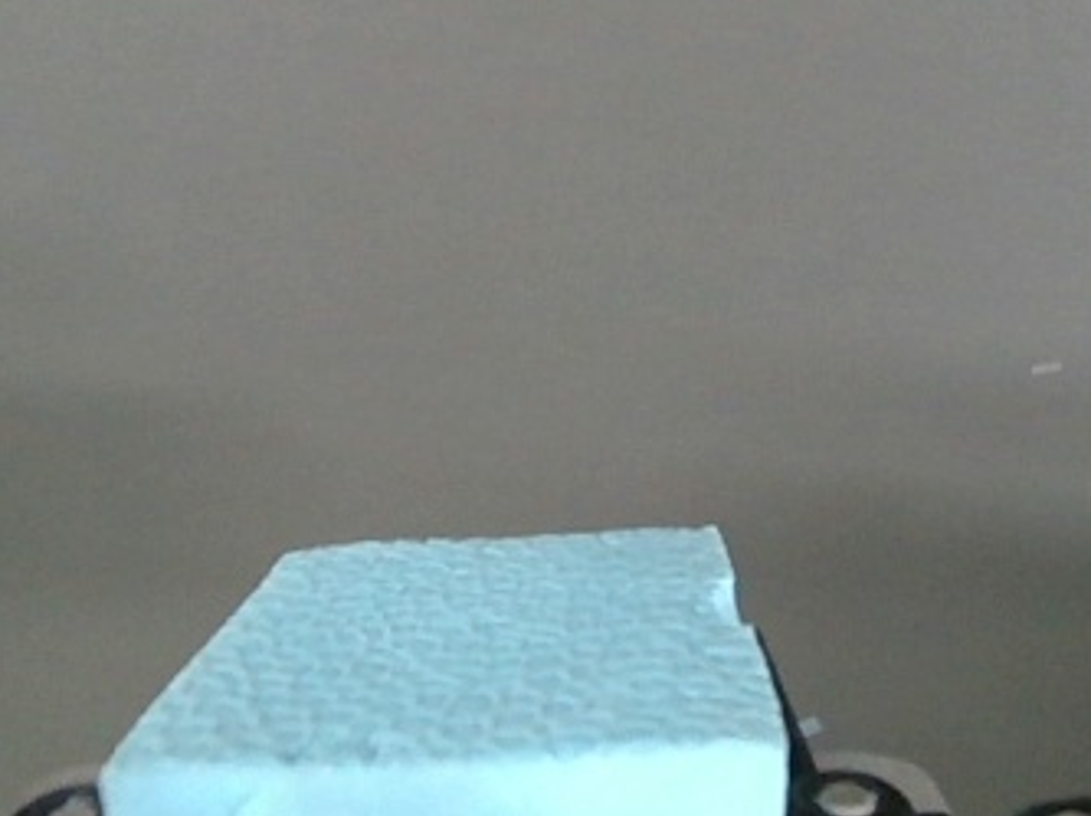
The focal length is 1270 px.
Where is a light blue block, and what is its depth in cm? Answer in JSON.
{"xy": [453, 794], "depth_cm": 10.2}
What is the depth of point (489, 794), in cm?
10.2
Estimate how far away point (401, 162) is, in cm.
39.5
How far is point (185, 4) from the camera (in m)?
0.386
